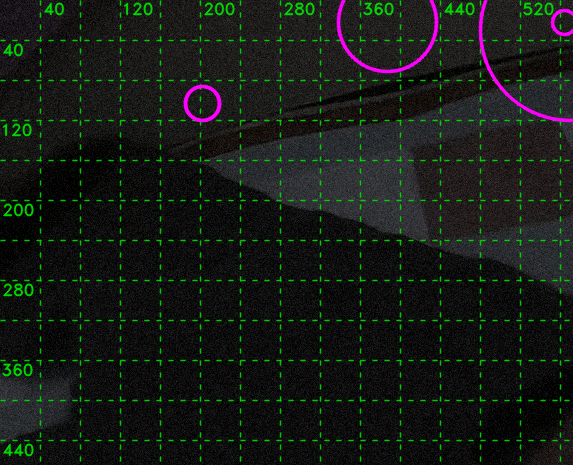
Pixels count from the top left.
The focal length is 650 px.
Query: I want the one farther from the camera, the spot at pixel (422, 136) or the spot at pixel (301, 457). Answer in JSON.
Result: {"estimate": "spot at pixel (422, 136)"}
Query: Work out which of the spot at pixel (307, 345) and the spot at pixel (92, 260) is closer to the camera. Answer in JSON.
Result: {"estimate": "spot at pixel (307, 345)"}
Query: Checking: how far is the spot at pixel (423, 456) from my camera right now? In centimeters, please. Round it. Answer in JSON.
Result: {"estimate_cm": 17}
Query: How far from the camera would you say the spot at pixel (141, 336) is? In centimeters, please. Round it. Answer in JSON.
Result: {"estimate_cm": 21}
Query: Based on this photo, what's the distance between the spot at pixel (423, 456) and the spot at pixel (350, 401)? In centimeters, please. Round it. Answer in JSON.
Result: {"estimate_cm": 3}
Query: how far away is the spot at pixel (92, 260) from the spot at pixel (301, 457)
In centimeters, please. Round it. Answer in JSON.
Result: {"estimate_cm": 15}
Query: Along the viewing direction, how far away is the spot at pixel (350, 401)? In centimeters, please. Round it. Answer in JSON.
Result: {"estimate_cm": 19}
